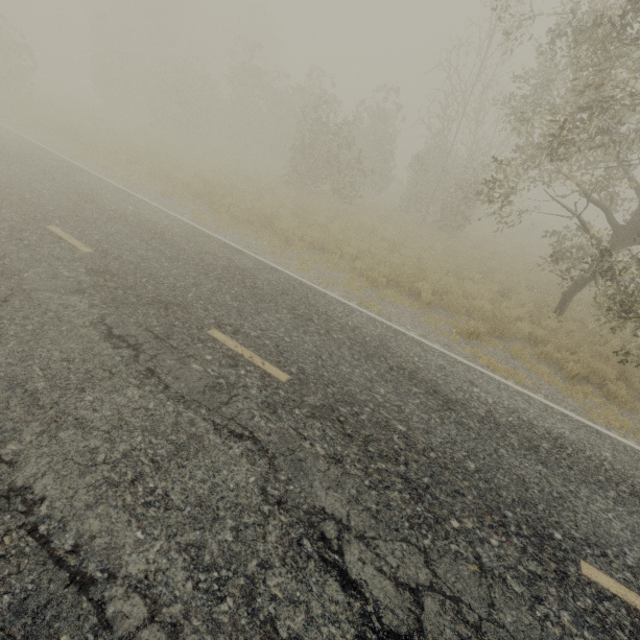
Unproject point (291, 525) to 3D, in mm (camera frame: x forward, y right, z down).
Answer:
(3252, -275, 2025)

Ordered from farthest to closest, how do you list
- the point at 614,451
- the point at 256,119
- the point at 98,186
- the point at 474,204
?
the point at 256,119
the point at 474,204
the point at 98,186
the point at 614,451

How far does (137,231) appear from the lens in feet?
27.7

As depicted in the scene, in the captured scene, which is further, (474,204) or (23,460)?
(474,204)

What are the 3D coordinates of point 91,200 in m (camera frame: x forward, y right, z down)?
(9.46, -6.39, -3.32)

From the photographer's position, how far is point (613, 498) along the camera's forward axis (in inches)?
184

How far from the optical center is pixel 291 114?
1098 inches

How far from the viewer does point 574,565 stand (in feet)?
11.8

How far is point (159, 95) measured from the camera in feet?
77.7

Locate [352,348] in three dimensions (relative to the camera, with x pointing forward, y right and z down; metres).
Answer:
(6.34, 0.62, 0.54)

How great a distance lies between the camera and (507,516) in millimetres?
3937

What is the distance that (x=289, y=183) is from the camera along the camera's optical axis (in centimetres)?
2050

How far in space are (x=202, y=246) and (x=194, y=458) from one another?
6405mm

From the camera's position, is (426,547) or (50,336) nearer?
(426,547)

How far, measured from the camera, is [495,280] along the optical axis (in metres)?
14.1

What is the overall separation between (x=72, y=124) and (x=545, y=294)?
2398cm

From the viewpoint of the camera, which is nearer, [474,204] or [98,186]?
[98,186]

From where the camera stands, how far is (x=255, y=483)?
11.6 ft

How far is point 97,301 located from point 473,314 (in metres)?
9.43

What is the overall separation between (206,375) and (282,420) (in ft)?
4.20

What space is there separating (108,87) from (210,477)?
34852 mm

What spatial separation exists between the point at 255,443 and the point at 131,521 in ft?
4.54

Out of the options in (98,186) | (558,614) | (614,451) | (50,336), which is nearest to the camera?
(558,614)
